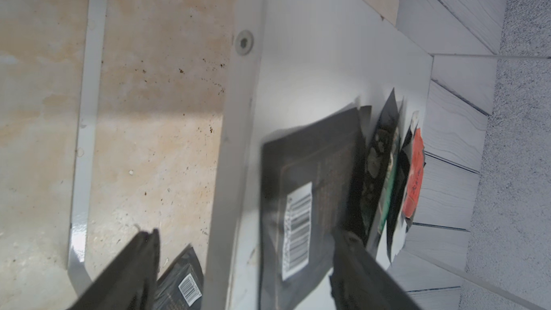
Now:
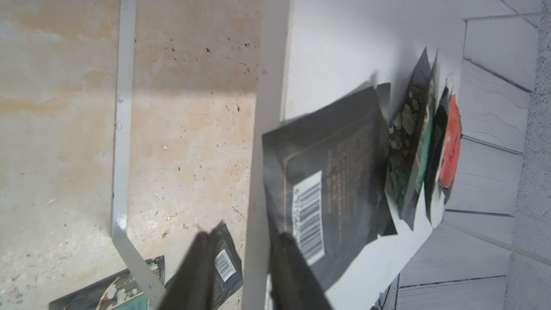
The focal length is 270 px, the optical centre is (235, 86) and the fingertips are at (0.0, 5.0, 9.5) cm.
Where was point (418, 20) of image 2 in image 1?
[386, 66]
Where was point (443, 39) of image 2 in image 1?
[409, 79]
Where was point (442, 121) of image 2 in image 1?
[405, 163]
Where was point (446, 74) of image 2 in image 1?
[411, 113]
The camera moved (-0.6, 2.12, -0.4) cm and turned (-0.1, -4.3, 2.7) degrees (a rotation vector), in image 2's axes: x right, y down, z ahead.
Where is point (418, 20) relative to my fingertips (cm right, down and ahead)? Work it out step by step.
Match in image 1: (386, 66)
Lens distortion: small, but non-square pixels can throw off triangulation
Depth by eye ≈ 16.7 cm
Right of the camera ≈ 11.3 cm
Down from the camera ≈ -3.9 cm
From the fingertips = (right, down, depth) − fingertips = (11.3, -3.9, 16.7) − (0.0, 5.0, 9.5) = (11.3, -8.9, 7.2) cm
Between the fingers? no
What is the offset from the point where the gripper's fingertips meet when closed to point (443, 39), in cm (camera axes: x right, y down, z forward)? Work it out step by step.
Match in image 1: (409, 79)
Lens distortion: small, but non-square pixels can throw off triangulation
Depth by eye ≈ 20.8 cm
Right of the camera ≈ 16.0 cm
Down from the camera ≈ -3.4 cm
From the fingertips = (right, down, depth) − fingertips = (16.0, -3.4, 20.8) − (0.0, 5.0, 9.5) = (16.0, -8.4, 11.3) cm
Between the fingers? no
